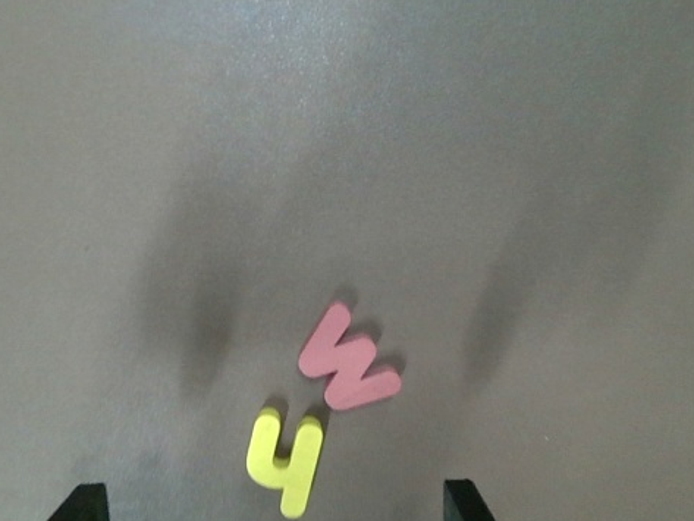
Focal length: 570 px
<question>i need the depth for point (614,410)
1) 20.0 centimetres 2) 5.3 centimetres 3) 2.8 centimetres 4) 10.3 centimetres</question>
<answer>1</answer>
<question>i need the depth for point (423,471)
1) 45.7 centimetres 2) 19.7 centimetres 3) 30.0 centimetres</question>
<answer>2</answer>
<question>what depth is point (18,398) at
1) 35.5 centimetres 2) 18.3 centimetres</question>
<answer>2</answer>
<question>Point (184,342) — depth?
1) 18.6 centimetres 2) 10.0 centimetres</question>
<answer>1</answer>
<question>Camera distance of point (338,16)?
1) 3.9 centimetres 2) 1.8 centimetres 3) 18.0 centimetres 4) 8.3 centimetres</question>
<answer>3</answer>
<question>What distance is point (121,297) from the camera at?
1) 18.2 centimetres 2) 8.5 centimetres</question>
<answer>1</answer>
